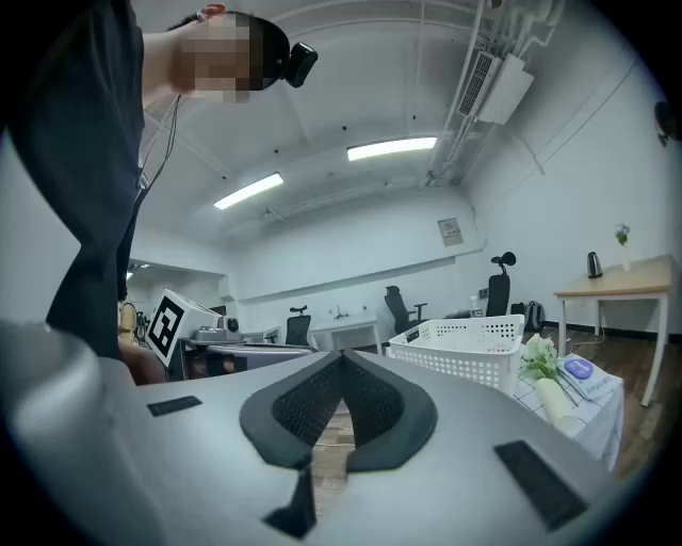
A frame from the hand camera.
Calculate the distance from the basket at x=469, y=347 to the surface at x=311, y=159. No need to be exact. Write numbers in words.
two hundred seventy-nine centimetres
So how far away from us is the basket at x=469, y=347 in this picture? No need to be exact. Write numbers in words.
forty-five centimetres
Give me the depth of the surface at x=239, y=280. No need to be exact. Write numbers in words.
three hundred fifty-eight centimetres
